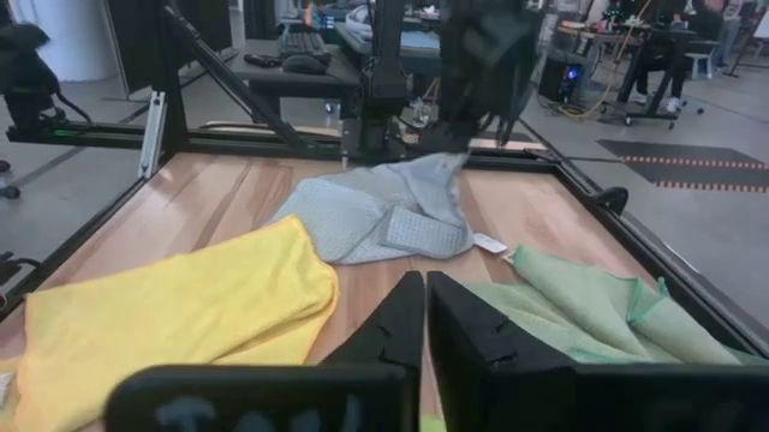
The light grey-blue towel near (x=377, y=214), as compared with the yellow towel near (x=231, y=304), is found further to the right in the image.
For the lime green towel near (x=609, y=319) to get to the yellow towel near (x=231, y=304), it must be dragged across the image to the left.
Compared with the jaws, the white tag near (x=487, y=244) is further to the right in the image.
the on-screen vertical direction for getting the yellow towel near (x=231, y=304) to the light grey-blue towel near (x=377, y=214) is up
Vertical direction in the photo, the white tag to the lime green towel near (x=609, y=319): down.
